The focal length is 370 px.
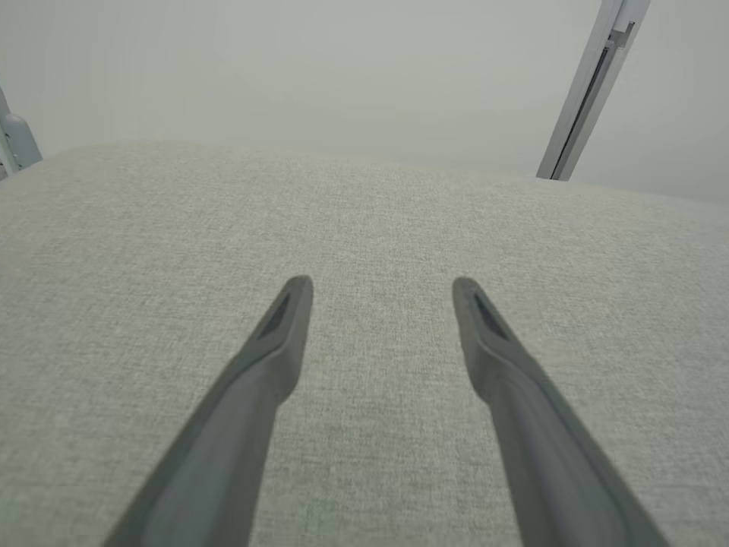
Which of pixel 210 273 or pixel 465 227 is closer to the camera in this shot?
pixel 210 273

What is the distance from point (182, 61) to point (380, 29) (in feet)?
1.067

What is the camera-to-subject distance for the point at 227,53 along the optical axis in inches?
23.45

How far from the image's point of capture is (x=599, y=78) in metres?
0.561

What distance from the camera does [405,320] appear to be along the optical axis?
0.631 ft

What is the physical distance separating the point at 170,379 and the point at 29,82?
0.804 m

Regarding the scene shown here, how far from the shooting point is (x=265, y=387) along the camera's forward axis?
0.254 ft

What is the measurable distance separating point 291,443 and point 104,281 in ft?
0.459

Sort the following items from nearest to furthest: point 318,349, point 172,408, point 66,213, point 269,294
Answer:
point 172,408, point 318,349, point 269,294, point 66,213

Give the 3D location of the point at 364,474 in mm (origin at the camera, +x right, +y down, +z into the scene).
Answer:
(0, 73, 137)

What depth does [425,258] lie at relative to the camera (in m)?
0.233

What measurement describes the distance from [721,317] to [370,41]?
1.843ft

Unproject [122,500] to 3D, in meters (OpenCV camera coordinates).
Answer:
(-0.080, 0.075, 0.129)

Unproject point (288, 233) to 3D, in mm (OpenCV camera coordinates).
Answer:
(-49, -26, 248)

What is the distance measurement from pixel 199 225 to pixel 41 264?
8.5 cm

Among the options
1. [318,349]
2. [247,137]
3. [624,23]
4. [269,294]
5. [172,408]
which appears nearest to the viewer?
[172,408]

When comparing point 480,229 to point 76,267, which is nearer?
point 76,267

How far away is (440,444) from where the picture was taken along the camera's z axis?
0.477 ft

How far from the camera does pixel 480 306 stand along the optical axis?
90 millimetres

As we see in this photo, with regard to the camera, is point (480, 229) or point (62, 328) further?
point (480, 229)

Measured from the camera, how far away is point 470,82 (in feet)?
1.903

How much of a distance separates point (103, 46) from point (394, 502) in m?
0.784

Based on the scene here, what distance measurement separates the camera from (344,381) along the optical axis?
0.165m
